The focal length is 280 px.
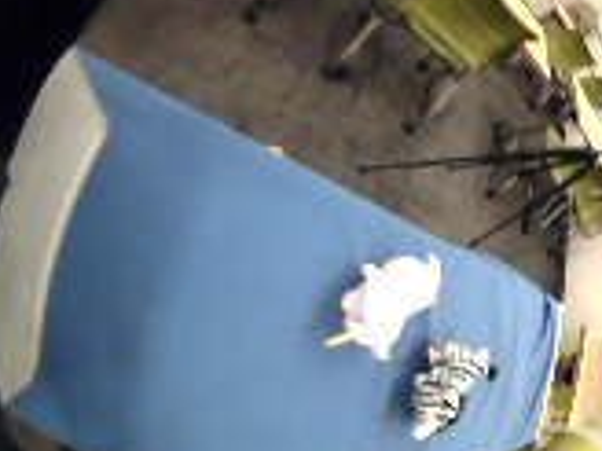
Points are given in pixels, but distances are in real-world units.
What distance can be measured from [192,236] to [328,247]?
0.173 meters

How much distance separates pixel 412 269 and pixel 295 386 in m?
0.229

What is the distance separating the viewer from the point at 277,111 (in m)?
1.162

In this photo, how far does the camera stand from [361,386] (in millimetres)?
357

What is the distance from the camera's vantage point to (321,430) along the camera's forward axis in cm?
33.1

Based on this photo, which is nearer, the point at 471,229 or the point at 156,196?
the point at 156,196

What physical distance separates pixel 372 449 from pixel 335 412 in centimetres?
10.2

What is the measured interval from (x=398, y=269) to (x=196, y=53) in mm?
1226

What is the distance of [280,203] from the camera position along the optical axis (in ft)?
1.201

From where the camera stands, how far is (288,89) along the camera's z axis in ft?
3.911

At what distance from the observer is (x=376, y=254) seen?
15.51 inches

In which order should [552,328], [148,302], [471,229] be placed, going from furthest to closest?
[471,229] > [552,328] > [148,302]

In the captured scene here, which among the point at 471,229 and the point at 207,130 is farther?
the point at 471,229

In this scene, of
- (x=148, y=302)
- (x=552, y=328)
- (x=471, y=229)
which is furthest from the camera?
(x=471, y=229)

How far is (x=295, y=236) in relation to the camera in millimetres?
365

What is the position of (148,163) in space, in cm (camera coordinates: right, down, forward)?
(-18.5, -7.5, 32.0)

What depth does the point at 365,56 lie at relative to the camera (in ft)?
4.418

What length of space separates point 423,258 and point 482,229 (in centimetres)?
131.6

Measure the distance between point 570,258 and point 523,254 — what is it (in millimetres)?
1062

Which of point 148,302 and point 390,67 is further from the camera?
point 390,67

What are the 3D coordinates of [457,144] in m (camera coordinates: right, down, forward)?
(0.906, -0.511, 1.456)

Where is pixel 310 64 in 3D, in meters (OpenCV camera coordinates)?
(0.008, -0.774, 1.244)

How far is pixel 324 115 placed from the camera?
1.231m
